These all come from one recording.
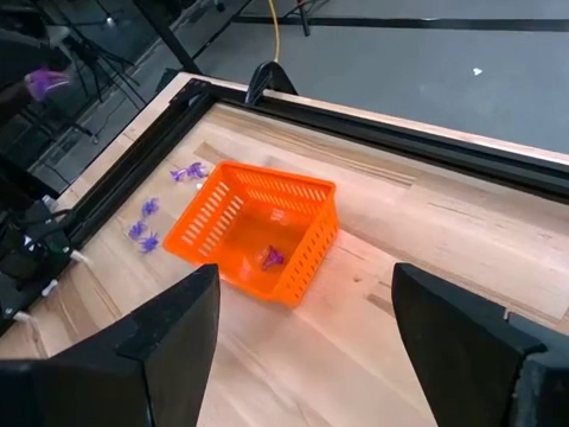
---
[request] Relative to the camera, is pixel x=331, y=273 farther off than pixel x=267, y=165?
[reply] No
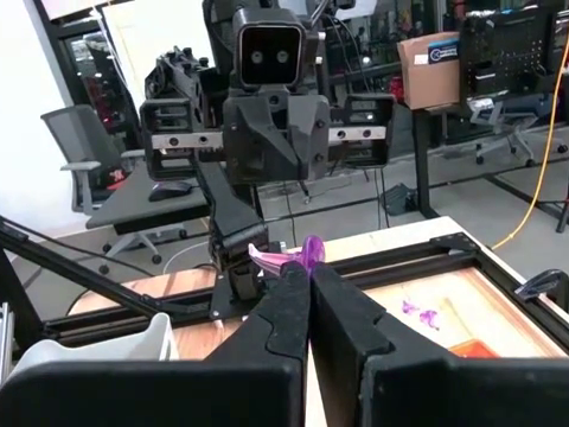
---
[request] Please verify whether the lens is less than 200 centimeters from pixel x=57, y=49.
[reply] No
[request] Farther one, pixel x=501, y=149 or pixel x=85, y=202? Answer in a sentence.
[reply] Measured from the camera, the farther of pixel x=501, y=149 and pixel x=85, y=202 is pixel x=501, y=149.
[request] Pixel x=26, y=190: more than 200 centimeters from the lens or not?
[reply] Yes
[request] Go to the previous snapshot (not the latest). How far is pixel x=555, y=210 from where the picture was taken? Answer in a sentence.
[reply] The z-distance from the camera to pixel x=555, y=210 is 29 centimeters.
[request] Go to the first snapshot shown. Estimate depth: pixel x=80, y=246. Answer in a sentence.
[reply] The range from the camera to pixel x=80, y=246 is 55 centimeters.
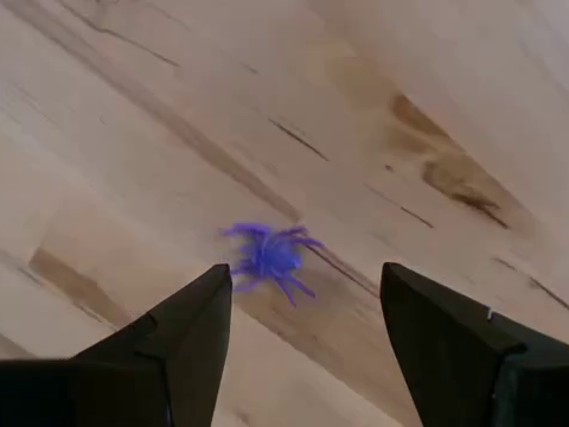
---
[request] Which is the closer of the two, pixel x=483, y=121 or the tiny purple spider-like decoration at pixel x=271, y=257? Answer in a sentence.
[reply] Measured from the camera, the closer of pixel x=483, y=121 and the tiny purple spider-like decoration at pixel x=271, y=257 is pixel x=483, y=121.
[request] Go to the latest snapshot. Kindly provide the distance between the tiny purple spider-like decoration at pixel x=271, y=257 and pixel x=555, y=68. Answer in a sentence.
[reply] Pixel x=555, y=68 lies at a distance from the tiny purple spider-like decoration at pixel x=271, y=257 of about 9 centimeters.
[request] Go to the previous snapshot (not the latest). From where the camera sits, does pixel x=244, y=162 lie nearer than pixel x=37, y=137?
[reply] Yes
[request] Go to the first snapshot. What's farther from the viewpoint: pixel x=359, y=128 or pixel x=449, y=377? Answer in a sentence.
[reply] As for pixel x=359, y=128 and pixel x=449, y=377, the farther away is pixel x=359, y=128.
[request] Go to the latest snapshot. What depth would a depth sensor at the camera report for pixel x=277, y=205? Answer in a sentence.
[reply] The camera is separated from pixel x=277, y=205 by 12 centimeters.
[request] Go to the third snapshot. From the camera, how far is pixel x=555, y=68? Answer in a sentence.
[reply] From the look of it, pixel x=555, y=68 is 9 centimeters from the camera.
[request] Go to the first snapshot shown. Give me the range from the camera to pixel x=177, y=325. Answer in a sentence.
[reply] The distance between the lens and pixel x=177, y=325 is 7 centimeters.
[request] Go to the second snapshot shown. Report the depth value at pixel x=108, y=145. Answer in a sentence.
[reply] Seen from the camera, pixel x=108, y=145 lies at a depth of 276 centimeters.
